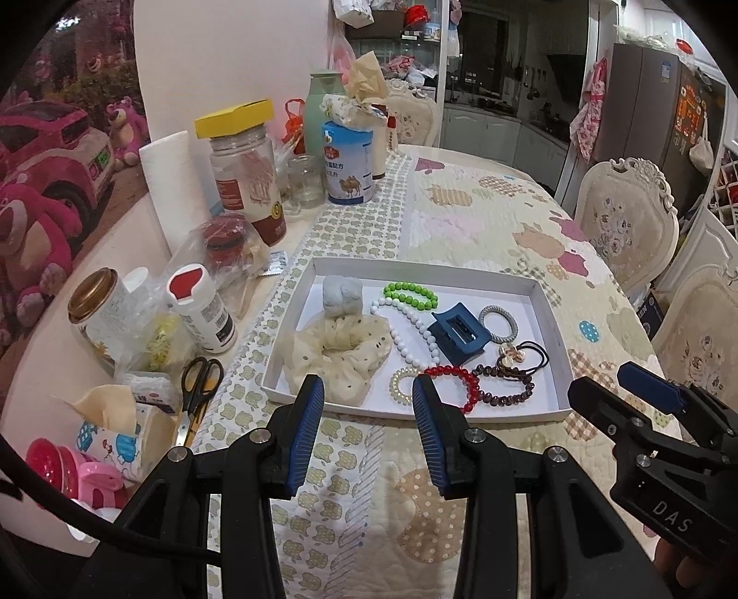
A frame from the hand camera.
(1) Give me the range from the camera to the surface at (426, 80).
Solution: It's about 121.9 centimetres away.
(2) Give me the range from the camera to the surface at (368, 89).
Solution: It's about 38.3 centimetres away.
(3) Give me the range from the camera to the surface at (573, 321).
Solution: It's about 35.6 centimetres away.
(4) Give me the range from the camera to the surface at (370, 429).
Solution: It's about 26.5 centimetres away.
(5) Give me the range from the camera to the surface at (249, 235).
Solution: It's about 38.1 centimetres away.
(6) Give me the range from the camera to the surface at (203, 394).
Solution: It's about 27.9 centimetres away.
